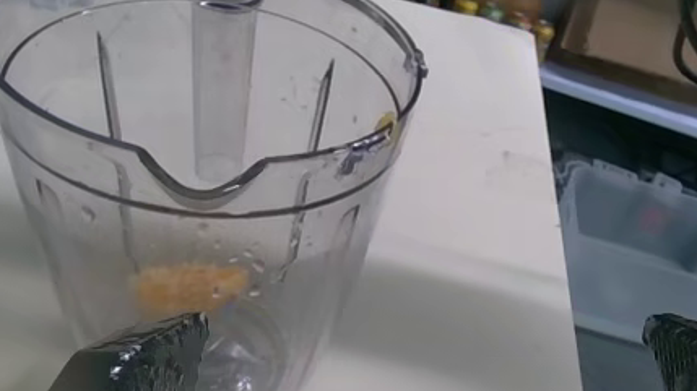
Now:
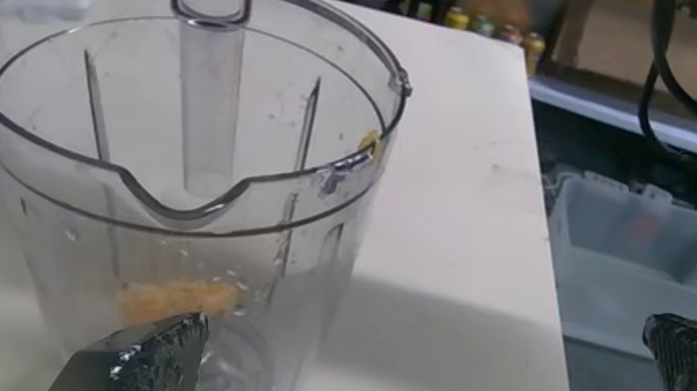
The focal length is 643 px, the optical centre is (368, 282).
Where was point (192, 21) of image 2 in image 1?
[204, 3]
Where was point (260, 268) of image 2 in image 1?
[276, 250]
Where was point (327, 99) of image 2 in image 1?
[340, 82]
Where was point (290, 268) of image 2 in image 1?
[305, 250]
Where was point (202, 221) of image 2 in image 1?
[219, 201]
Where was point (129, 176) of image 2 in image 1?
[145, 154]
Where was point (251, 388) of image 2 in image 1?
[263, 372]
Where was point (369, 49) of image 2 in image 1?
[383, 30]
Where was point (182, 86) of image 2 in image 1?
[194, 69]
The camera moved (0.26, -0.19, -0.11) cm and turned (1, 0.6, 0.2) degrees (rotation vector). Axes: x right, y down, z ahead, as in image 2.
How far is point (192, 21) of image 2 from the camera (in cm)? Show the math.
In image 1: (204, 3)
Lens distortion: small
Without the rotation = (204, 3) rotated by (-1, -0.6, -0.2) degrees = (197, 16)
Disparity in x = 197 - 192 = 5 px, too small to triangulate
Estimated depth: about 23.8 cm
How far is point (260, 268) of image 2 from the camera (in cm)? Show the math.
In image 1: (276, 250)
Lens distortion: small
Without the rotation = (276, 250) rotated by (-1, -0.6, -0.2) degrees = (269, 262)
Disparity in x = 269 - 260 = 9 px, too small to triangulate
Estimated depth: about 18.1 cm
